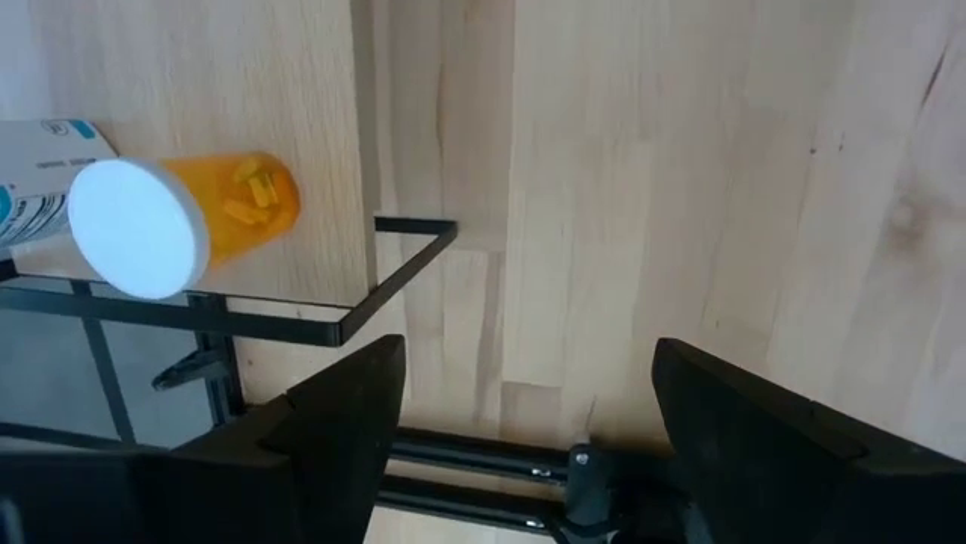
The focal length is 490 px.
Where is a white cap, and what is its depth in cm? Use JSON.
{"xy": [139, 227], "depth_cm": 15.2}
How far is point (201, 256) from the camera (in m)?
0.155
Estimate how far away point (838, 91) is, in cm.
29.0
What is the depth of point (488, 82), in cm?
32.6
